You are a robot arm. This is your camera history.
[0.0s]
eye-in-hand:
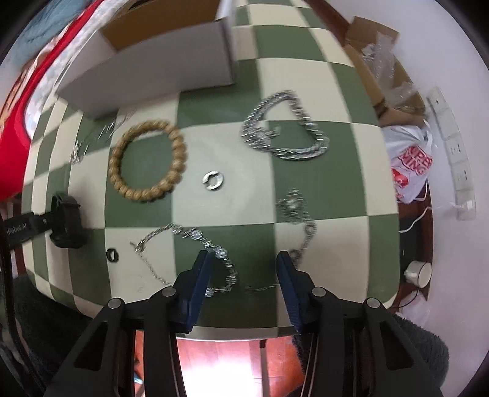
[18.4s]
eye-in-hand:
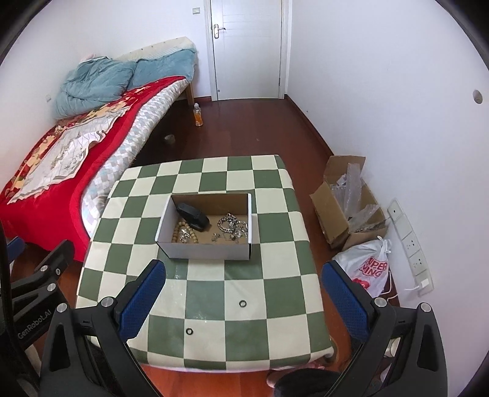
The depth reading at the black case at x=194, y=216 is 39.1 centimeters.
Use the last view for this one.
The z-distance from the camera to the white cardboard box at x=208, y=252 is 35.1 centimeters.
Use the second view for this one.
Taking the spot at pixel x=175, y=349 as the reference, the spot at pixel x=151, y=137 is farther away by 133.1 centimeters.
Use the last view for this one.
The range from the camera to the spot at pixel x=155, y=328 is 27.8 centimeters.
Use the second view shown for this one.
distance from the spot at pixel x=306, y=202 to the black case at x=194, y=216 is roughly 82.2 centimeters
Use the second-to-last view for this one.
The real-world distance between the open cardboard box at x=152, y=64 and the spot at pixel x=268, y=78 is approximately 10.1 centimeters.
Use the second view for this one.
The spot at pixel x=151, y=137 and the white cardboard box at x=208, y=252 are 167.1 centimeters apart.
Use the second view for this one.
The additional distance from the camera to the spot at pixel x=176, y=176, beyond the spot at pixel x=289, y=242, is 14.8 centimeters.
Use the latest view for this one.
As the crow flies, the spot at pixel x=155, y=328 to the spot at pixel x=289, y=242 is 33.2 centimeters.
